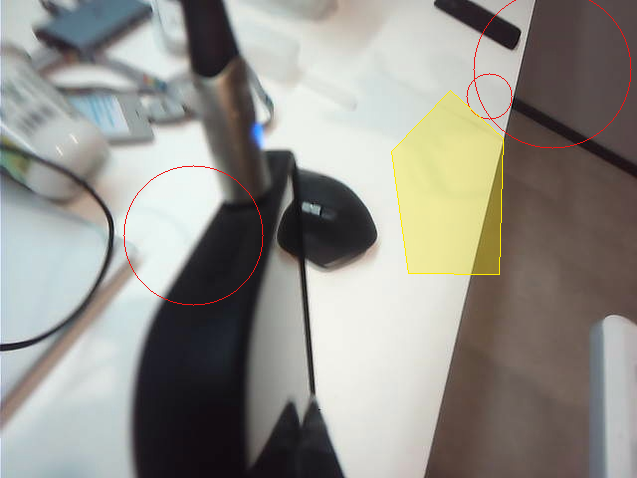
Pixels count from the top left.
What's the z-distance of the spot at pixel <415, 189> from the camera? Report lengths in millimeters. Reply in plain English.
The spot at pixel <415, 189> sits 507 mm from the camera.

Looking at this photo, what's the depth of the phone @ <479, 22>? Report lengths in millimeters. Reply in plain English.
Looking through the camera, the phone @ <479, 22> is about 813 mm away.

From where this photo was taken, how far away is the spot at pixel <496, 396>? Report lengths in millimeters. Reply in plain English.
The distance from the camera to the spot at pixel <496, 396> is 1283 mm.

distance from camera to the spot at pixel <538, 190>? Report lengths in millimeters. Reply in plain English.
Along the camera's viewing axis, the spot at pixel <538, 190> is 1941 mm out.

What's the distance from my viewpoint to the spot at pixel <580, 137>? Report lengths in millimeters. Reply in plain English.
The distance from the camera to the spot at pixel <580, 137> is 2223 mm.

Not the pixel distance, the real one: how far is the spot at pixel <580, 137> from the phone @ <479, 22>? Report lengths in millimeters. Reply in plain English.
The real-world distance between the spot at pixel <580, 137> and the phone @ <479, 22> is approximately 1715 mm.

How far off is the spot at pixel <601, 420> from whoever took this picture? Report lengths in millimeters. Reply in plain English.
The spot at pixel <601, 420> sits 423 mm from the camera.

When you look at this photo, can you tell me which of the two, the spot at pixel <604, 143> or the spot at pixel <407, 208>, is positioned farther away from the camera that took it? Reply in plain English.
Of the spot at pixel <604, 143> and the spot at pixel <407, 208>, the one sitting further away is the spot at pixel <604, 143>.

